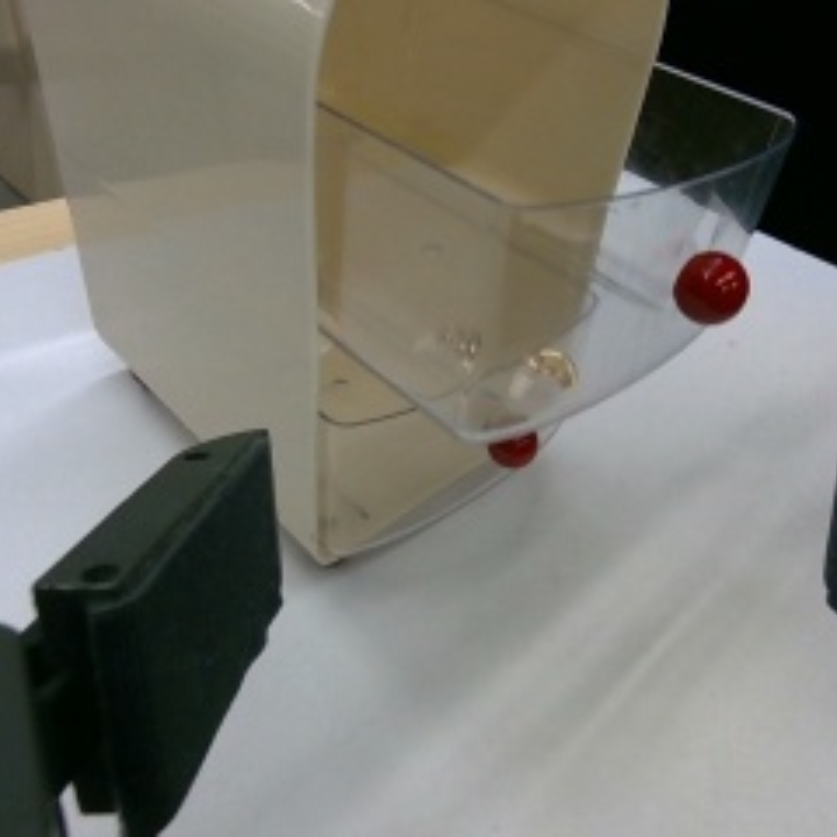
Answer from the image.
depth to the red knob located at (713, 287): 175 mm
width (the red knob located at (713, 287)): 17 mm
